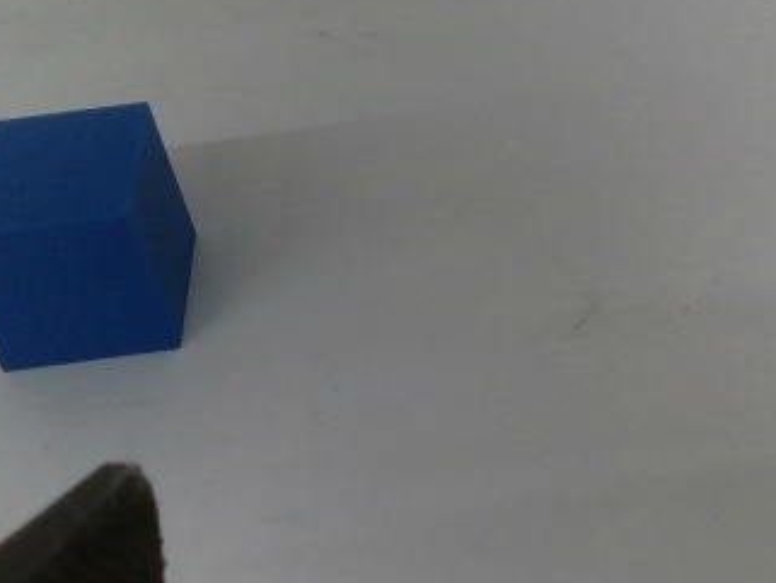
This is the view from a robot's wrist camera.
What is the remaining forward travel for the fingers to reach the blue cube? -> 6.3 inches.
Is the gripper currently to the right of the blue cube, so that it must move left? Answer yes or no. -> Yes.
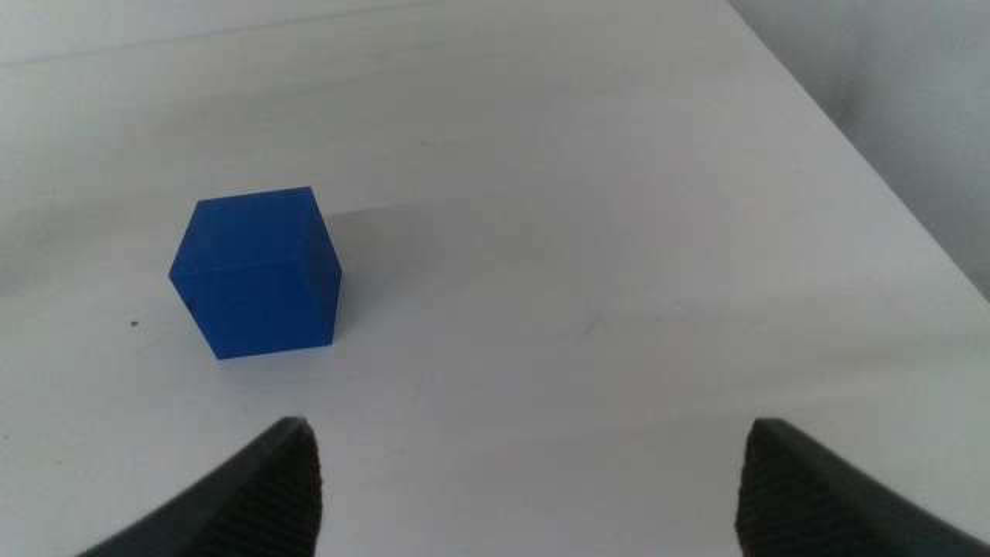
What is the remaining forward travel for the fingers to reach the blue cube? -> 6.2 inches.
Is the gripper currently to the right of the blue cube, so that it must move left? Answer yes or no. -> Yes.
